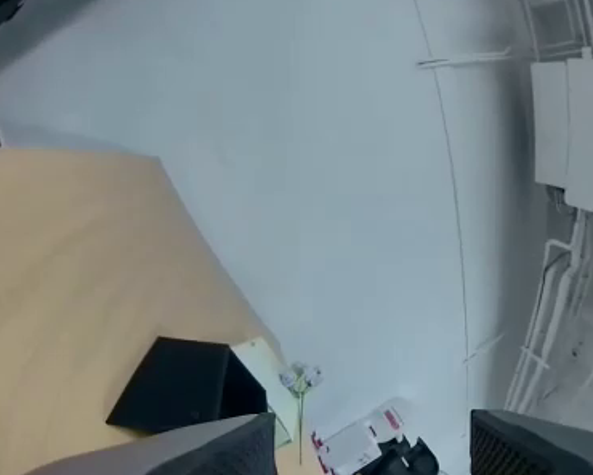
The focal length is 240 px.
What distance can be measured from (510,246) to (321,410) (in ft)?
6.609

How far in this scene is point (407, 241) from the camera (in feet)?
4.187

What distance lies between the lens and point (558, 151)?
3.118 feet

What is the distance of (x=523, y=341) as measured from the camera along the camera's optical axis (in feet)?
6.411

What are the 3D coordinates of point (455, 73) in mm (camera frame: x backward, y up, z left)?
(-1088, 982, -786)

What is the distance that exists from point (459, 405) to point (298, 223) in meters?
2.797

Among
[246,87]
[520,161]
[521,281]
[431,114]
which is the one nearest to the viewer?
[246,87]

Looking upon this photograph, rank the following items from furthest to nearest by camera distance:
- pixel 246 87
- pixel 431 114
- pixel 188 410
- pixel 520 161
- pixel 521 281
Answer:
pixel 521 281 > pixel 520 161 > pixel 431 114 > pixel 246 87 > pixel 188 410

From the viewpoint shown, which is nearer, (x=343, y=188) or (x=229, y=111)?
(x=229, y=111)

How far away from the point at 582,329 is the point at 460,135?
2.714 m

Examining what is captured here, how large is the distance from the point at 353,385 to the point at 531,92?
2.587 metres

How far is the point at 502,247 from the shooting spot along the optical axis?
146.6 centimetres

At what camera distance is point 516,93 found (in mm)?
1173

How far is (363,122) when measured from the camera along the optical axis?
3.560ft

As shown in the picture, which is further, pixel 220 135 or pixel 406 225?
pixel 406 225

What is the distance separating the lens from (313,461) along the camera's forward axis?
0.545m

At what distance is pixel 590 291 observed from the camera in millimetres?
1200

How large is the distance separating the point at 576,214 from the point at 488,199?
660mm

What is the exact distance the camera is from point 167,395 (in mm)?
262

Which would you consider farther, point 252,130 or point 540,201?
point 540,201

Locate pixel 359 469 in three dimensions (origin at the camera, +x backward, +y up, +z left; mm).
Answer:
(-1458, -1981, -397)

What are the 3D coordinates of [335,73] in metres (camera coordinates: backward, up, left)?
(-1.012, 0.724, -0.125)

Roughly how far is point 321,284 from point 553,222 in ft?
6.981
